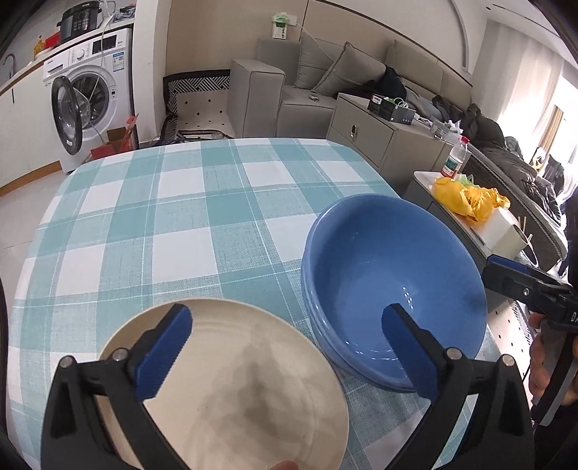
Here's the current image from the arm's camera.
The nearer to the camera, of the checked tablecloth at pixel (141, 223) and the bottle at pixel (455, 160), is the checked tablecloth.
Of the two, the grey cabinet at pixel (370, 141) and the cream plate at pixel (244, 393), the farther is the grey cabinet.
Relative to the camera, the spot at pixel (412, 272) sits at a depth of 215 mm.
Comparing how far the sofa at pixel (306, 94) and the spot at pixel (274, 291) are from the camera, the nearer is the spot at pixel (274, 291).
The distance separating the sofa at pixel (306, 94) and the bottle at pixel (455, 160) is roughly 1031 mm.
